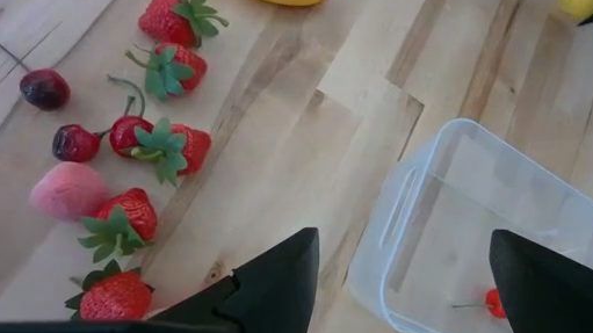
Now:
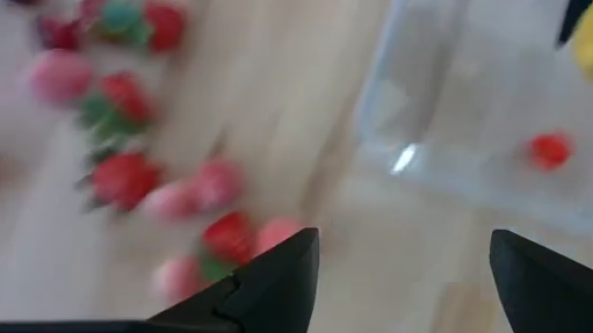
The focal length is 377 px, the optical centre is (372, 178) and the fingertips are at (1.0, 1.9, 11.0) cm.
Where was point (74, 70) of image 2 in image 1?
[88, 186]
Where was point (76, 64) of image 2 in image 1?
[90, 179]
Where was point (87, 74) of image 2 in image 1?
[99, 190]
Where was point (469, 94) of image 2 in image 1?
[441, 249]
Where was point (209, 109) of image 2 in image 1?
[213, 233]
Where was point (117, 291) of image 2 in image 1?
out of view
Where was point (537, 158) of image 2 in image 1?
[489, 310]
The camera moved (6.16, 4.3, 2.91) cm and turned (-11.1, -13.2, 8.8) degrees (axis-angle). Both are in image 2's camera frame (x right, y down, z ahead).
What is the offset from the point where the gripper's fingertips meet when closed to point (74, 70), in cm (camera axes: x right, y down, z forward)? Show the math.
Match in image 1: (88, 186)
Lens distortion: small
Corrected for the turn = (88, 186) rotated by (11.1, 13.2, -8.8) degrees = (203, 148)
Disparity in x = 203 - 74 = 129 px
Pixels from centre = 203 - 372 = -169 px
Depth = (focal length · move right - pixels from centre · move ahead) / disparity = (377 · 6.16 - (-169) · 2.91) / 129 = (2322.32 - (-491.79)) / 129 = 2814.11 / 129 = 21.8 cm
Right of the camera ≈ -17.5 cm
Down from the camera ≈ -6.4 cm
From the fingertips = (right, down, depth) - fingertips = (-17.5, -6.4, 21.8) - (1.0, 1.9, 11.0) = (-18.5, -8.3, 10.8) cm
Between the fingers? no
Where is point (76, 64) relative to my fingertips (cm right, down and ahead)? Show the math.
Match in image 1: (90, 179)
Lens distortion: small
Corrected for the turn = (90, 179) rotated by (11.1, 13.2, -8.8) degrees = (203, 142)
Disparity in x = 203 - 76 = 127 px
Pixels from centre = 203 - 372 = -169 px
Depth = (focal length · move right - pixels from centre · move ahead) / disparity = (377 · 6.16 - (-169) · 2.91) / 127 = (2322.32 - (-491.79)) / 127 = 2814.11 / 127 = 22.2 cm
Right of the camera ≈ -17.7 cm
Down from the camera ≈ -6.8 cm
From the fingertips = (right, down, depth) - fingertips = (-17.7, -6.8, 22.2) - (1.0, 1.9, 11.0) = (-18.7, -8.7, 11.2) cm
Between the fingers? no
